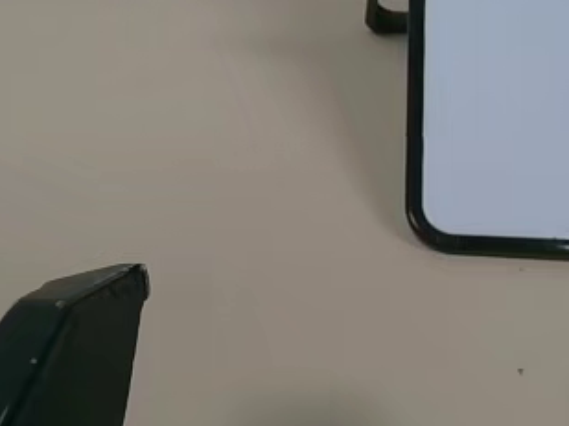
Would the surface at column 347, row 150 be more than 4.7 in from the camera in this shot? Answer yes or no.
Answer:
Yes
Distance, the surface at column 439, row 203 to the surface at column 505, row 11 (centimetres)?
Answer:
6.6
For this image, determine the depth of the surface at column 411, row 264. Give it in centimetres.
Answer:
21.6
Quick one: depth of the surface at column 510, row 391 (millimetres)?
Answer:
168
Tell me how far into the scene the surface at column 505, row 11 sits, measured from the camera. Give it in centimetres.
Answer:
22.6
